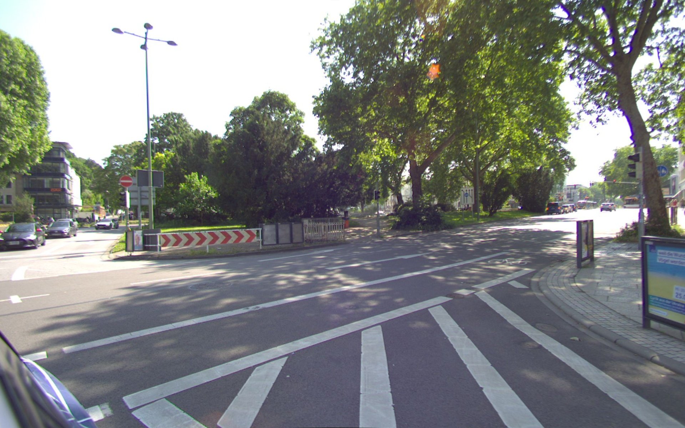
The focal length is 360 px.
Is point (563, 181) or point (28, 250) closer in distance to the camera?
point (28, 250)

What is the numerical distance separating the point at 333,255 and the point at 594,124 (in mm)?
19007

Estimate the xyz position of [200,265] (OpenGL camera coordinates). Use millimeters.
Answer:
(-4270, -1607, -11137)

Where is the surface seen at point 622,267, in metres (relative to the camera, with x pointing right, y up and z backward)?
(6.59, -1.22, -8.22)

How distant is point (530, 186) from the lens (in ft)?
194

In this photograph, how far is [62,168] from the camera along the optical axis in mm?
79969

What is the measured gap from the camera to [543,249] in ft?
40.7

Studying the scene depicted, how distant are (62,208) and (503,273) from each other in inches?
3816

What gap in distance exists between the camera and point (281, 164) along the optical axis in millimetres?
26824

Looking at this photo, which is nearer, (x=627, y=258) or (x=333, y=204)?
(x=627, y=258)

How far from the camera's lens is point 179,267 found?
36.1 feet

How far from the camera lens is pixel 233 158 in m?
26.6

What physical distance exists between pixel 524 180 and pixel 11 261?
6582 centimetres

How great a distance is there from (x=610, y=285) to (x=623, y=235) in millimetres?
11012

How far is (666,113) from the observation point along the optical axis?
17.8 meters

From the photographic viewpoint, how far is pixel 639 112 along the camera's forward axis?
49.2ft

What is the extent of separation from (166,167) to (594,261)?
46.3 metres

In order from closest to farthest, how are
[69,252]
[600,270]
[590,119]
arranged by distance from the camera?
[600,270], [69,252], [590,119]

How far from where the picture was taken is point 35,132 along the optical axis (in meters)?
55.1

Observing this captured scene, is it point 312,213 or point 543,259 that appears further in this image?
point 312,213

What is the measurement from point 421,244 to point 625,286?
892cm

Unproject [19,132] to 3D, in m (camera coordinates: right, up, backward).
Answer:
(-44.50, 10.87, -49.86)

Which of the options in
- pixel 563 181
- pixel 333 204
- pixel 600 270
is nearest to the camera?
pixel 600 270
